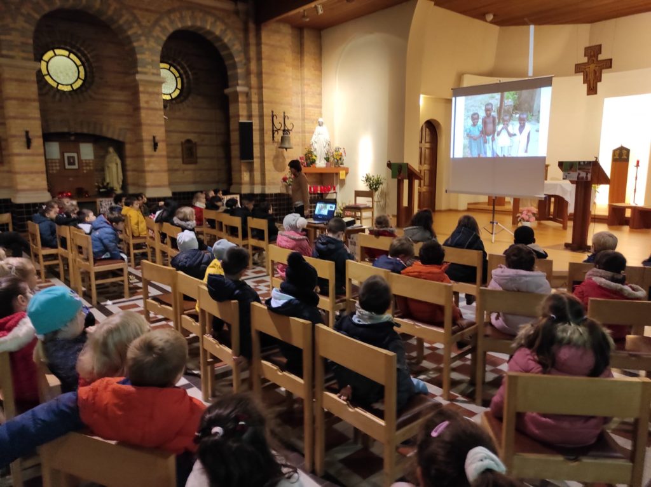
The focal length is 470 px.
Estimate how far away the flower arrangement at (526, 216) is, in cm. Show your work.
Opposite edges: (517, 215), (536, 215)
Real size ≈ 29.4 cm
Apparent size = 536 - 517 = 19 px
Depth = focal length × real size / apparent size = 470 × 29.4 / 19 = 727.3 cm
